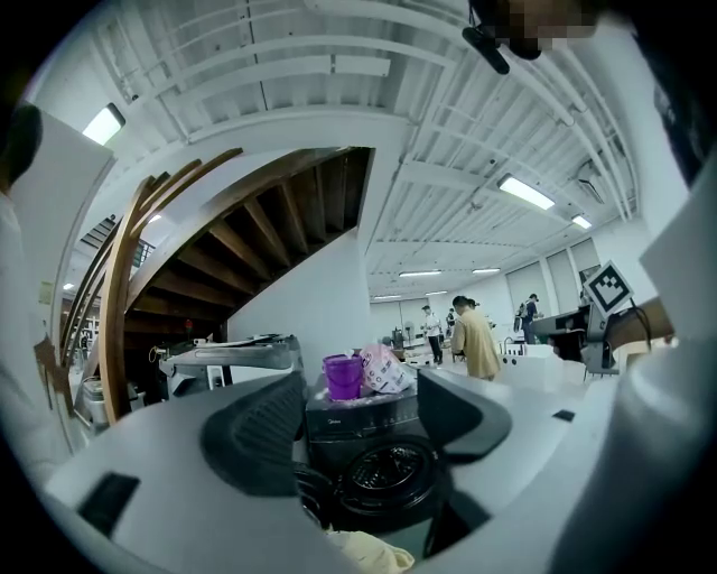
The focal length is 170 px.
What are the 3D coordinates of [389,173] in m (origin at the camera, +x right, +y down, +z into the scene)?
(0.256, -1.005, 1.303)

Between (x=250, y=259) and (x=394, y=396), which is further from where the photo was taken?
(x=250, y=259)

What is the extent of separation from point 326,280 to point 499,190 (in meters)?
2.411

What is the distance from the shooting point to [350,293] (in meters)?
2.150

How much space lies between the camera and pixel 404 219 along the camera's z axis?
2.433 m

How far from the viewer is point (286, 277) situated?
201.5cm

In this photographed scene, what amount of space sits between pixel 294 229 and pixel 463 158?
1872mm

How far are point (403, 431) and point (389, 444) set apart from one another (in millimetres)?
78

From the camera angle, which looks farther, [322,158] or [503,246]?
[503,246]

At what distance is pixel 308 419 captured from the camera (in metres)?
0.525

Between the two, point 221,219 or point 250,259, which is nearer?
point 221,219

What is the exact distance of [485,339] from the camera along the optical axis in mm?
1473

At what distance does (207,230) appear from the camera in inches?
31.37

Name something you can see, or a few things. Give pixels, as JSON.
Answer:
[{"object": "washing machine", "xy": [382, 448]}, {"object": "yellow garment", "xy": [370, 551]}]

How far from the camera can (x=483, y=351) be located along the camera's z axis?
56.41 inches

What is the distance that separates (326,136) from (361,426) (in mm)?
1612

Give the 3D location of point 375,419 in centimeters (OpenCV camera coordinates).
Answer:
(5.9, 48.7, 53.5)

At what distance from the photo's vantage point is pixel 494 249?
3.629 metres
